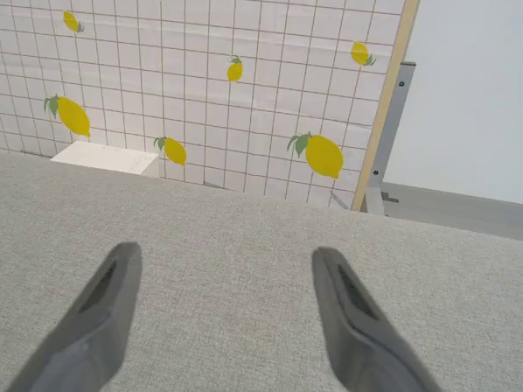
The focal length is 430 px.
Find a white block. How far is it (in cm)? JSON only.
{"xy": [108, 156], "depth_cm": 101.0}
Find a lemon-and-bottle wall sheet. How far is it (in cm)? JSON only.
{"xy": [142, 29], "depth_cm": 87.9}
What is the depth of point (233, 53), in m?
0.857
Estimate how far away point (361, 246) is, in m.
0.382
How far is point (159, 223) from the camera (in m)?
0.388
